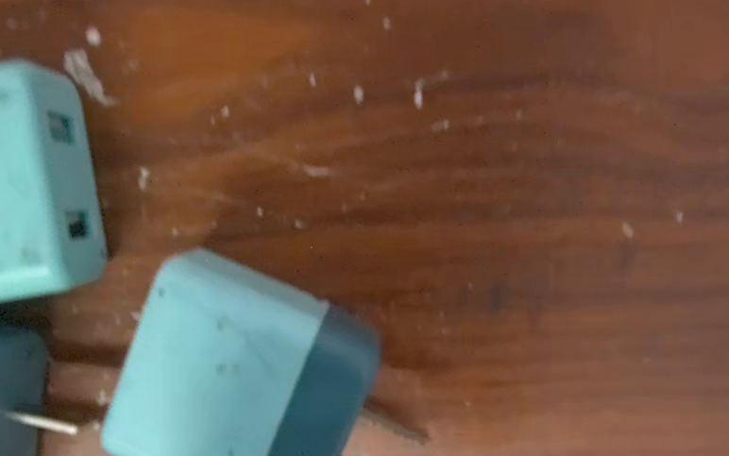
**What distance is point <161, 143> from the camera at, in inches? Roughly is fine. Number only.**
6

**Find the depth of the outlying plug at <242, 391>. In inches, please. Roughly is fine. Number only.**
4

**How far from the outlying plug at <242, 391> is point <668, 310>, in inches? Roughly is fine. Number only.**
4

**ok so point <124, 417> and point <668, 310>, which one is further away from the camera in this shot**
point <668, 310>

